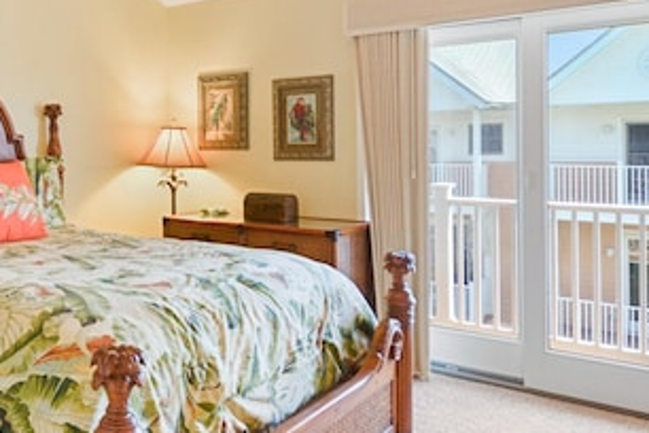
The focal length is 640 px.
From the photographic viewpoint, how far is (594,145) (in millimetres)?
3563

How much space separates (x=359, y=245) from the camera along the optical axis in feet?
12.7

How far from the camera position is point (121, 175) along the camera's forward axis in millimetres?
4270

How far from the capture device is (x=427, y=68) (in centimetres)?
370

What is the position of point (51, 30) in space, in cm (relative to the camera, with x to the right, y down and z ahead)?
(-171, -117, 368)

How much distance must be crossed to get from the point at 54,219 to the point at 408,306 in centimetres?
200

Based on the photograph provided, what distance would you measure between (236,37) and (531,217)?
7.06 feet

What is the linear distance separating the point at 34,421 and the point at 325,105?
2.95m

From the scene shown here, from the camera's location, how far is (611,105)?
3489mm

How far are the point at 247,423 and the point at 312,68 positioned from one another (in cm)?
268

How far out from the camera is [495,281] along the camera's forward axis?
4009mm

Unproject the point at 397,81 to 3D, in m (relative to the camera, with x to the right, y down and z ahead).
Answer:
(0.39, -0.78, 3.77)

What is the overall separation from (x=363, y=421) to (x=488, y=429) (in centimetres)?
104

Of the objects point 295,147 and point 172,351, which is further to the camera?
point 295,147

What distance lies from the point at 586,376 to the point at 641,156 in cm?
114

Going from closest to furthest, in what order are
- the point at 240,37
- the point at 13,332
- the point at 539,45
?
the point at 13,332 < the point at 539,45 < the point at 240,37

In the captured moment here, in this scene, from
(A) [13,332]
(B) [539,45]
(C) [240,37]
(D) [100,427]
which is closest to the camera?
(D) [100,427]

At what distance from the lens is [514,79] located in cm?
367

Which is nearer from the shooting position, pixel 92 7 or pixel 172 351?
pixel 172 351

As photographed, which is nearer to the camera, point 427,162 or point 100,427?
point 100,427

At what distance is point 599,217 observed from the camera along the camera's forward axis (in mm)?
3662

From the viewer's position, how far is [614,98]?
3.48 metres

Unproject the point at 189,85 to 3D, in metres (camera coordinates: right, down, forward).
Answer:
(-0.99, -0.96, 4.52)
